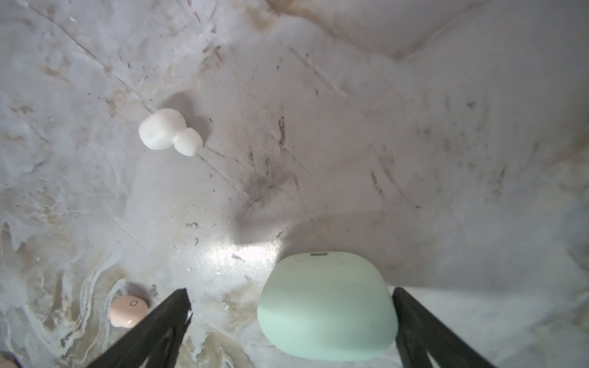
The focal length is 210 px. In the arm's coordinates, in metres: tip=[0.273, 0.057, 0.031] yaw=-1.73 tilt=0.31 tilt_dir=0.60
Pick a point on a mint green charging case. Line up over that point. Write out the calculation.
Mint green charging case: pixel (299, 309)
Spot straight below the gripper: (288, 299)
Gap right in the picture ≈ 0.007 m
Gap up in the picture ≈ 0.007 m (measured parallel to the ground, though from here the point appears below the landing spot)
Picture right, in the arm's axes = (cos(yaw), sin(yaw)) = (cos(-1.73), sin(-1.73)) = (-0.159, -0.987)
Picture up, in the arm's axes = (-sin(yaw), cos(yaw)) = (0.987, -0.159)
Move = gap right × picture right + gap up × picture up = 0.007 × (-0.159, -0.987) + 0.007 × (0.987, -0.159) = (0.006, -0.008) m
New position = tip + move = (0.273, 0.057) + (0.006, -0.008) = (0.279, 0.049) m
Distance to move = √(0.006² + (-0.008)²) = 0.010 m
Lined up already (within 0.02 m)? 0.010 < 0.02, so yes
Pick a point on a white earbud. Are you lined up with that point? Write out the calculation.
White earbud: pixel (164, 131)
Spot straight below the gripper: (288, 299)
Gap right in the picture ≈ -0.057 m
Gap up in the picture ≈ 0.071 m
Picture right, in the arm's axes = (cos(yaw), sin(yaw)) = (cos(-1.73), sin(-1.73)) = (-0.159, -0.987)
Picture up, in the arm's axes = (-sin(yaw), cos(yaw)) = (0.987, -0.159)
Move = gap right × picture right + gap up × picture up = -0.057 × (-0.159, -0.987) + 0.071 × (0.987, -0.159) = (0.079, 0.045) m
New position = tip + move = (0.273, 0.057) + (0.079, 0.045) = (0.352, 0.102) m
Distance to move = √(0.079² + 0.045²) = 0.091 m
Lined up (within 0.02 m)? 0.091 ≥ 0.02, so no
